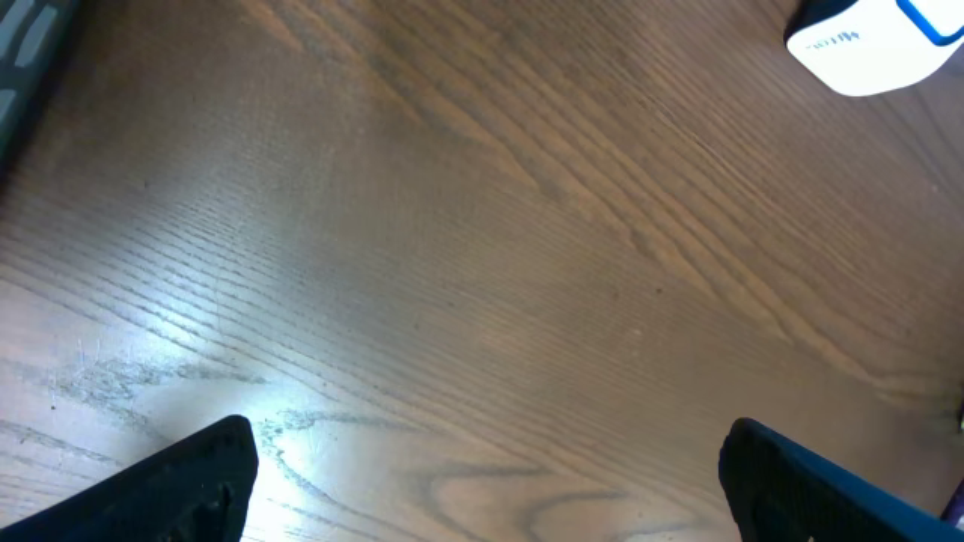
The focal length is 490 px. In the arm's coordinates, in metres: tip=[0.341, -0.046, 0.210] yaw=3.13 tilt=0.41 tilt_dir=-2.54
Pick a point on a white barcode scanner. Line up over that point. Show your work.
White barcode scanner: pixel (871, 44)
Going straight down, the gripper lands at: (362, 251)
Offset right in the picture ≈ 0.326 m
Offset up in the picture ≈ 0.134 m
Picture right, in the arm's axes = (cos(yaw), sin(yaw)) = (cos(3.13), sin(3.13)) = (-1.000, 0.012)
Picture up, in the arm's axes = (-sin(yaw), cos(yaw)) = (-0.012, -1.000)
Move = offset right × picture right + offset up × picture up = 0.326 × (-1.000, 0.012) + 0.134 × (-0.012, -1.000) = (-0.328, -0.130) m
Target = tip + move = (0.341, -0.046) + (-0.328, -0.130) = (0.013, -0.176) m
Length of the move = √((-0.328)² + (-0.130)²) = 0.353 m
Lined up already (within 0.02 m)? 0.353 ≥ 0.02, so no
